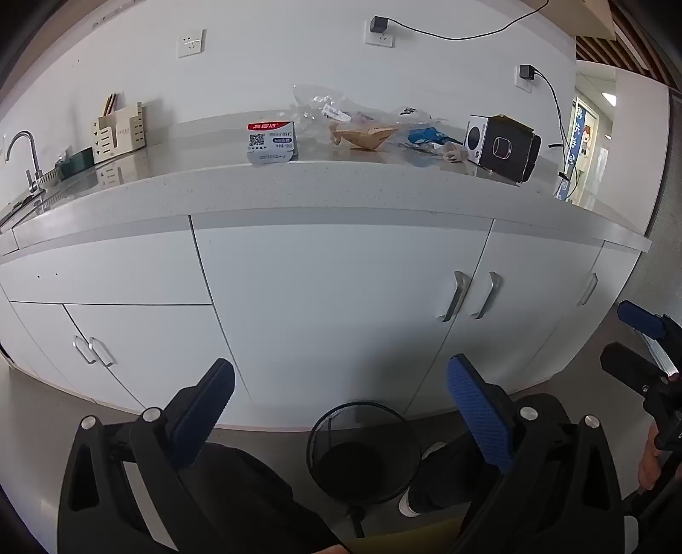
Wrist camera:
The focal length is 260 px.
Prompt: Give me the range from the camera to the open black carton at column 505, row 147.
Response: about 10.8 inches

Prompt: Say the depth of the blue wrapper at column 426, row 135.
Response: about 15.6 inches

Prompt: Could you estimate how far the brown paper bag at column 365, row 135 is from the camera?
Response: about 10.9 inches

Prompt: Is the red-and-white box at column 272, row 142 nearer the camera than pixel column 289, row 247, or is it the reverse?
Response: the red-and-white box at column 272, row 142

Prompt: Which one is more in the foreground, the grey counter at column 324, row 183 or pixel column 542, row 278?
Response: the grey counter at column 324, row 183

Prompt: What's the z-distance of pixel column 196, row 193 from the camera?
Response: about 9.1 inches

